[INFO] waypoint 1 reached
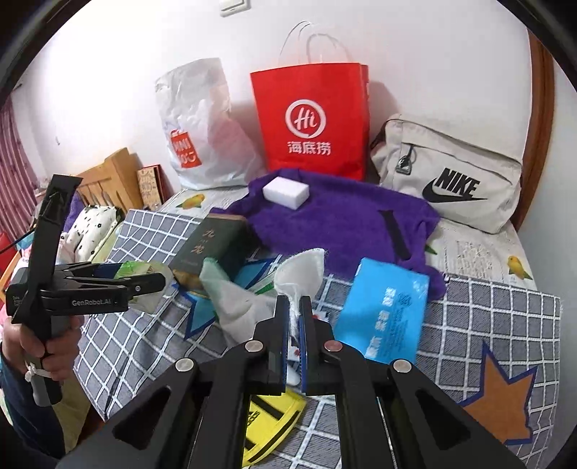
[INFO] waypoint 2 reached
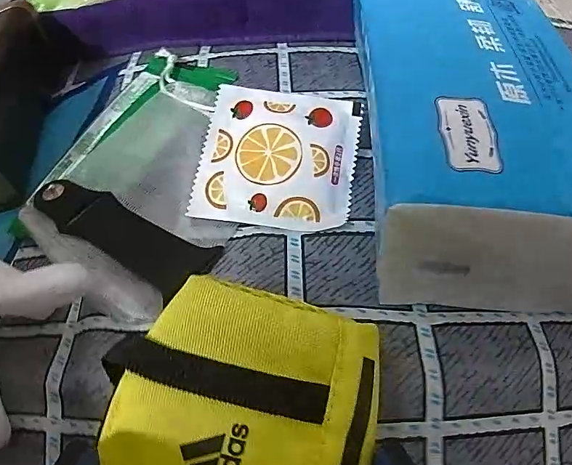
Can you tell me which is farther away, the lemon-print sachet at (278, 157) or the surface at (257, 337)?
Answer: the lemon-print sachet at (278, 157)
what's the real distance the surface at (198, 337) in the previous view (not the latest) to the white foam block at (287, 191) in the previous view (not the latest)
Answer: 30.0 centimeters
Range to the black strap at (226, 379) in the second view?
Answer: 11.4 centimeters
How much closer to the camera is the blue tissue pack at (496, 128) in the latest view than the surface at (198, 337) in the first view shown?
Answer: 14.1 centimeters
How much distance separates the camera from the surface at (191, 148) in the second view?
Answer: 19.7 centimeters
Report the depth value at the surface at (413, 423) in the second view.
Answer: 12.5 centimeters
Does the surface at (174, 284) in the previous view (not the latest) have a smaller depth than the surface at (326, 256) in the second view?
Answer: no
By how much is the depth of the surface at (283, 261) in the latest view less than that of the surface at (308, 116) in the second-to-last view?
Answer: 22.7 centimeters
